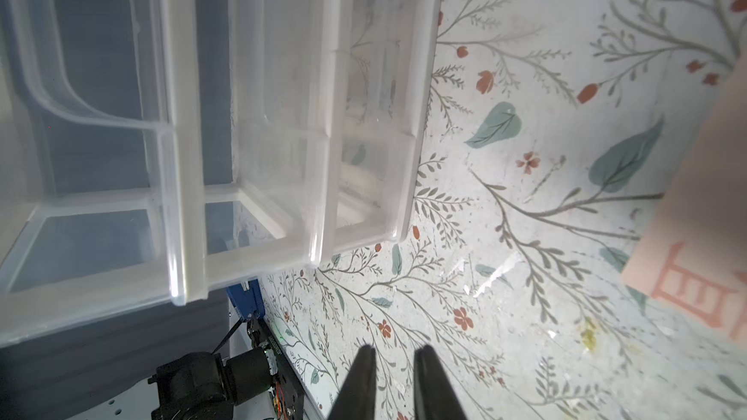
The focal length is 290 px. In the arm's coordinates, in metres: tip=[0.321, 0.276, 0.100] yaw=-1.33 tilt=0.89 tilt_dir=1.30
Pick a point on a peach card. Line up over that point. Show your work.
Peach card: at (726, 258)
Going straight down, the gripper lands at: (522, 289)
Error right in the image ≈ 0.071 m
Error up in the image ≈ 0.031 m
Image right, in the arm's axes = (cos(yaw), sin(yaw)) = (cos(-1.33), sin(-1.33)) = (0.238, -0.971)
Image up, in the arm's axes = (-sin(yaw), cos(yaw)) = (0.971, 0.238)
Move = error right * image right + error up * image up = 0.071 * (0.238, -0.971) + 0.031 * (0.971, 0.238) = (0.047, -0.062) m
New position = tip + move = (0.321, 0.276) + (0.047, -0.062) = (0.368, 0.214) m
Length of the move = sqrt(0.047^2 + (-0.062)^2) = 0.078 m
Already lined up (within 0.02 m)? 0.078 >= 0.02, so no
